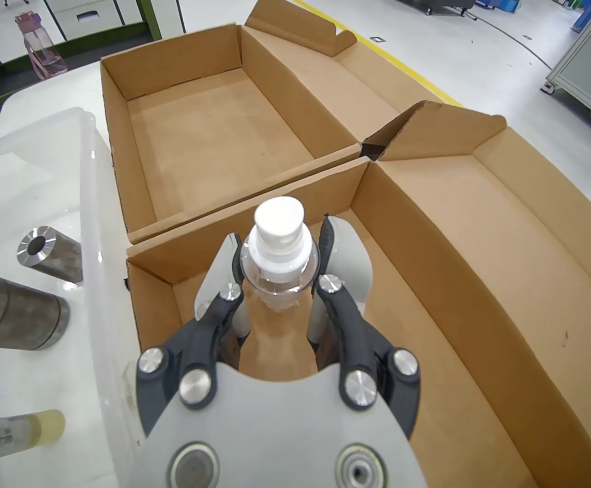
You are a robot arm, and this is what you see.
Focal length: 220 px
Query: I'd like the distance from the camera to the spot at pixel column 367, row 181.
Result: 0.205 m
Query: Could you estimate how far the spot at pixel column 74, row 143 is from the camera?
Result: 0.195 m
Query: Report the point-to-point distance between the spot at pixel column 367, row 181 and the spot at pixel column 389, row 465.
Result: 0.197 m
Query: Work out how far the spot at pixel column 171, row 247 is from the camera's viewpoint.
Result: 0.163 m
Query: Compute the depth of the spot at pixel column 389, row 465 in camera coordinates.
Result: 0.043 m
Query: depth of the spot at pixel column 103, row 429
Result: 0.158 m
